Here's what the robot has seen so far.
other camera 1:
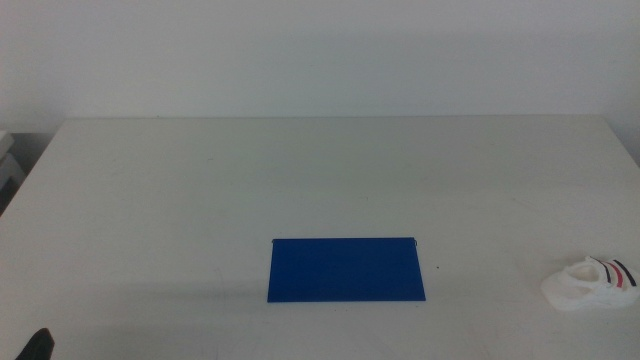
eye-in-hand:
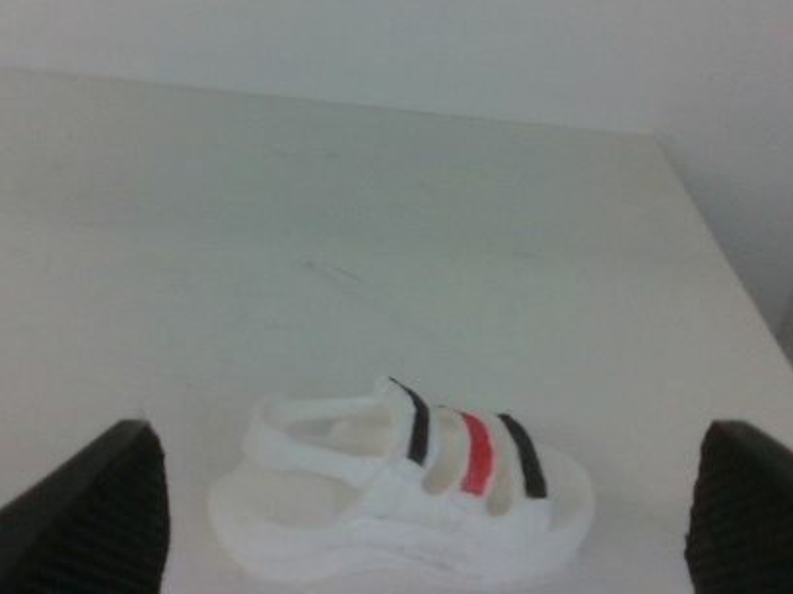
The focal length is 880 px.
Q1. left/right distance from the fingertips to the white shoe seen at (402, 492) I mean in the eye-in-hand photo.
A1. Left 0.2 cm.

